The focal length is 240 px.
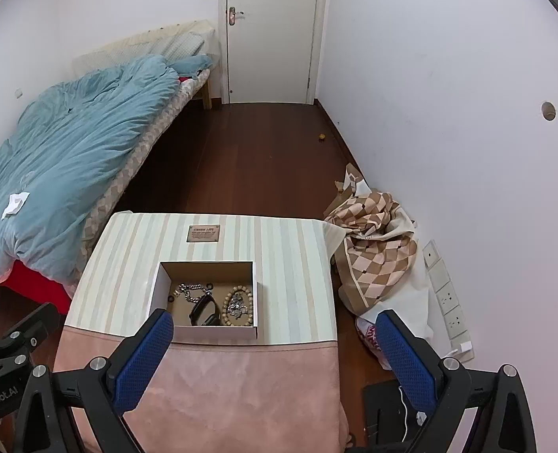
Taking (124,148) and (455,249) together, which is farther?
(124,148)

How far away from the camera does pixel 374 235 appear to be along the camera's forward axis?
2.812ft

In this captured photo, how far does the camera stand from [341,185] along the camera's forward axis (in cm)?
112.1

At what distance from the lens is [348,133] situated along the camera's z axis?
155.4 cm

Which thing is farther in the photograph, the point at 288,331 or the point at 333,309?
the point at 333,309

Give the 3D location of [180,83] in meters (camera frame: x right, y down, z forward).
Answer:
(-0.617, -0.920, 1.270)

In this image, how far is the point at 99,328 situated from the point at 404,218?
40.23 inches

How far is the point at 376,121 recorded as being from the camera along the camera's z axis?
44.59 inches

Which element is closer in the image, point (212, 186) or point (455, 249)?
point (455, 249)

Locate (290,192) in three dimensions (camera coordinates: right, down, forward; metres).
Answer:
(0.063, -0.192, 1.351)

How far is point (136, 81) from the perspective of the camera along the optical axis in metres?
1.085

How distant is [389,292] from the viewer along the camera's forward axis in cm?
76.6

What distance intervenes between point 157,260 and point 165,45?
214.3cm

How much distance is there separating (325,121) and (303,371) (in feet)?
6.926

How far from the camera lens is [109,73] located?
1.258 metres

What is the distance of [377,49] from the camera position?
0.950m

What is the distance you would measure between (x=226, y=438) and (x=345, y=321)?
686mm
